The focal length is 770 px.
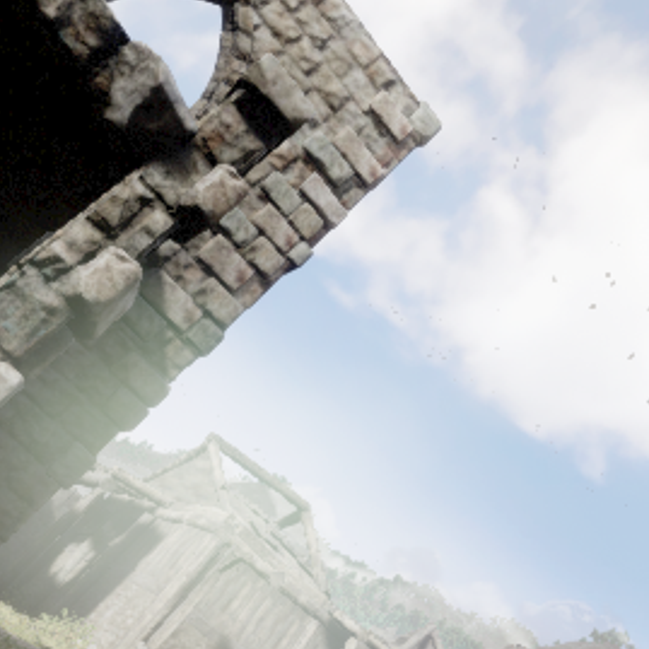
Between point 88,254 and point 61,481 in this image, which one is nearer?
point 88,254

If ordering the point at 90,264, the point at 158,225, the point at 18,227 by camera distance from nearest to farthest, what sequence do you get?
the point at 90,264 → the point at 158,225 → the point at 18,227

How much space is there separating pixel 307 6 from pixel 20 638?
1533 centimetres

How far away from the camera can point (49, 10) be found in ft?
15.5

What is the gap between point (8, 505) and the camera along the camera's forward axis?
8839mm

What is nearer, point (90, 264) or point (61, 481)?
point (90, 264)

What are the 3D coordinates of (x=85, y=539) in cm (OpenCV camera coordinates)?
(-875, 824, 3002)

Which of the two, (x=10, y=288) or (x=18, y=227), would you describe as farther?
(x=18, y=227)

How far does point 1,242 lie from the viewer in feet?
30.2

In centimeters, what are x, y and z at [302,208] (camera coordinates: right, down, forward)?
(-21, -148, 1063)

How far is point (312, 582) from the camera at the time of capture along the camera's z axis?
26.4 metres

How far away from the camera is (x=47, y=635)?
20.7 m

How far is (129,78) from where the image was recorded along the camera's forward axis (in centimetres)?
492

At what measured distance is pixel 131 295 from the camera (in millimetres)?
4915

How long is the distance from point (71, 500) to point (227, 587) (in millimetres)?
21491

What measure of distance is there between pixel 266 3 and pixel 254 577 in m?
18.7

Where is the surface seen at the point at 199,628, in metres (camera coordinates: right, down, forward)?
(-3.69, 9.34, 23.48)

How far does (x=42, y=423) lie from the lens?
29.8 feet

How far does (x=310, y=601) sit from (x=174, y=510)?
18.9ft

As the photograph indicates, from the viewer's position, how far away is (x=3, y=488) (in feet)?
29.0

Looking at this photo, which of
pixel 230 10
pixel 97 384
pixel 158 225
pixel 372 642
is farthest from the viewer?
pixel 372 642

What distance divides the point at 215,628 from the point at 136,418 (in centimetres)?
1664

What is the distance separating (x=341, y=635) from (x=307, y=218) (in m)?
19.9
